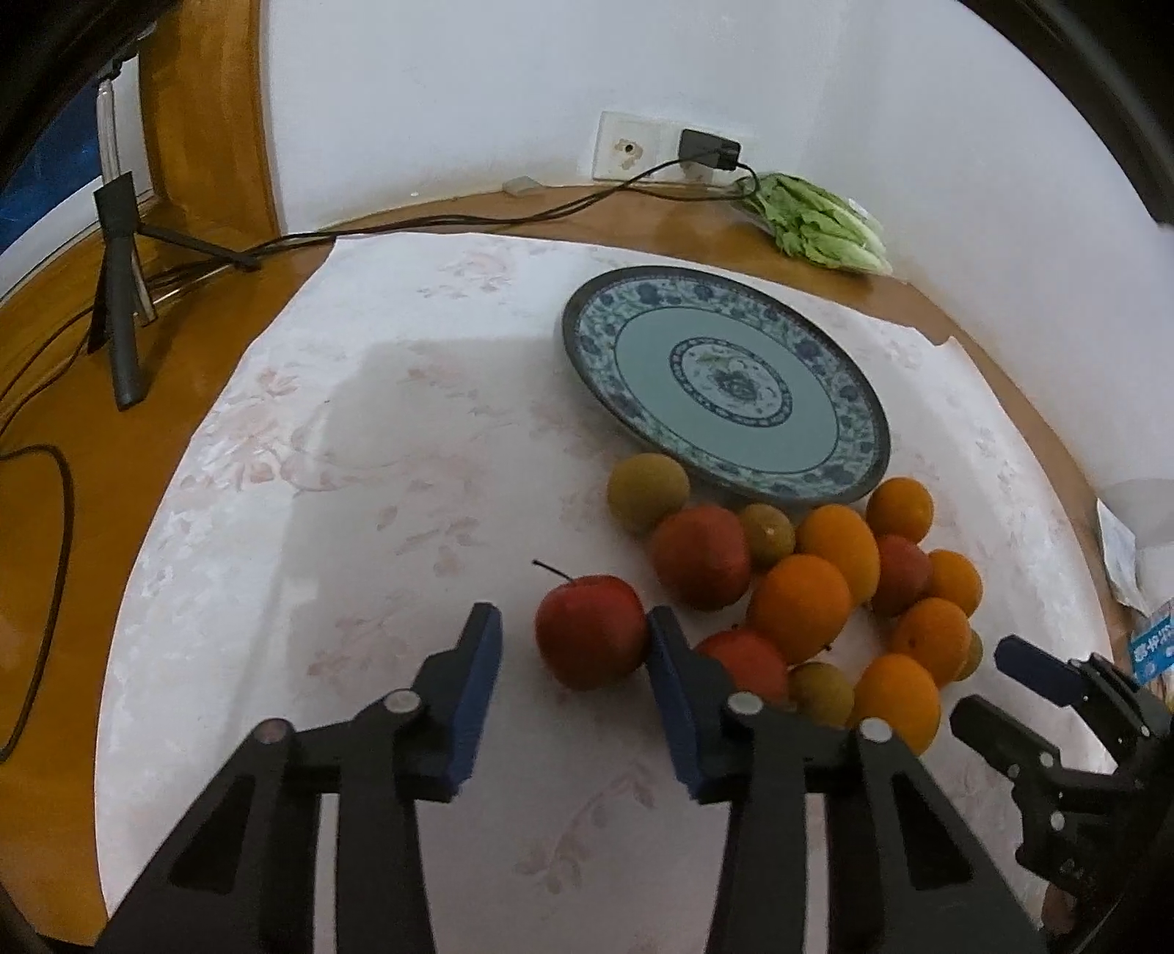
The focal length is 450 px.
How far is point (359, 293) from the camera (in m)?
0.223
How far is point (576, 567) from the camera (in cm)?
14.4
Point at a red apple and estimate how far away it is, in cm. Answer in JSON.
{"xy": [588, 624], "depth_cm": 10.6}
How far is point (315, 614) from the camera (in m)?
0.121
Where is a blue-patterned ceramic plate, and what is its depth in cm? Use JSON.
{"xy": [715, 372], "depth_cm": 21.0}
